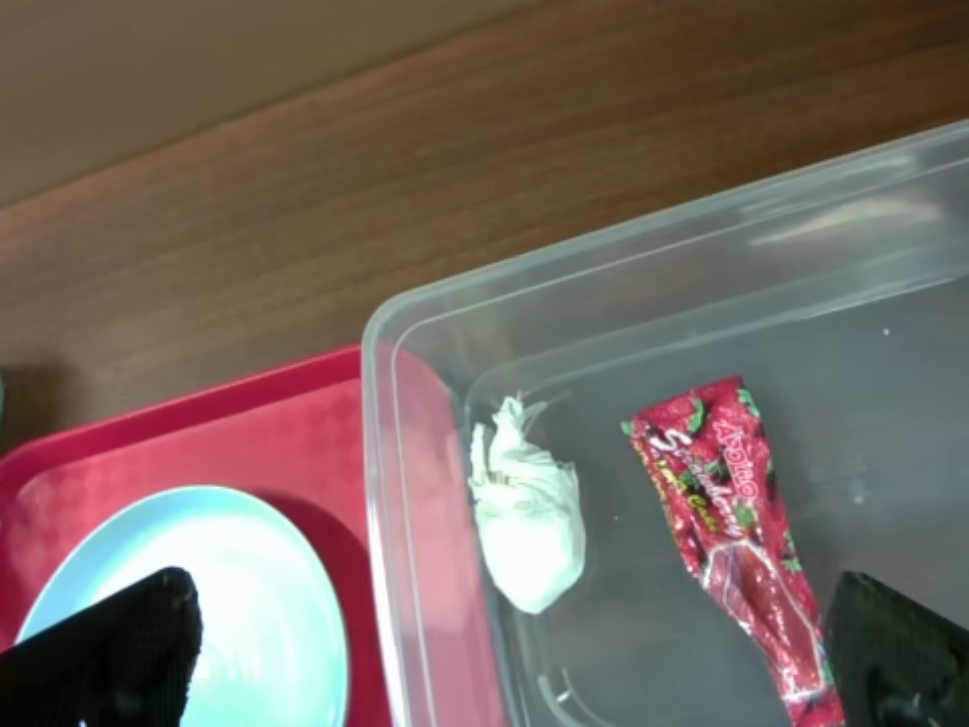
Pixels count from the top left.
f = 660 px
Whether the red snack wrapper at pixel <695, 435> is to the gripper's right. yep
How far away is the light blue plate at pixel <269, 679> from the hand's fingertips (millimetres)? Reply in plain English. Straight-line range from the fingertips to the light blue plate at pixel <269, 679>: 262 mm.
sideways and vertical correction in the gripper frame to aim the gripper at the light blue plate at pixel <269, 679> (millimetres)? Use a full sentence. The alignment correction needed for the light blue plate at pixel <269, 679> in the gripper frame is 114 mm to the left and 189 mm down.
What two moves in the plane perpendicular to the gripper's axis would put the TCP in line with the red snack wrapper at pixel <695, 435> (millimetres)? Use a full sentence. To center the red snack wrapper at pixel <695, 435> on the tool axis, the gripper moves 77 mm to the right and 75 mm down.
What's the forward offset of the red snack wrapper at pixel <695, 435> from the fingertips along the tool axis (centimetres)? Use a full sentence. The approach-axis offset between the TCP and the red snack wrapper at pixel <695, 435> is 17.2 cm.
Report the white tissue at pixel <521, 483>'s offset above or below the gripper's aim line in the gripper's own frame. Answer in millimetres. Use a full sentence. The up/down offset of the white tissue at pixel <521, 483> from the tool axis, in gripper coordinates, is 90 mm down.
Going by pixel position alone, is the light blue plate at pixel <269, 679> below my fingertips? Yep.
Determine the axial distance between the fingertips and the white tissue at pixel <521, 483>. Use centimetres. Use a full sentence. Counting only the direction the gripper points, the white tissue at pixel <521, 483> is ahead of the jaw tips by 15.7 cm.
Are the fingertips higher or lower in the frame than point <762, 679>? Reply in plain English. In the frame, the fingertips appear higher than point <762, 679>.
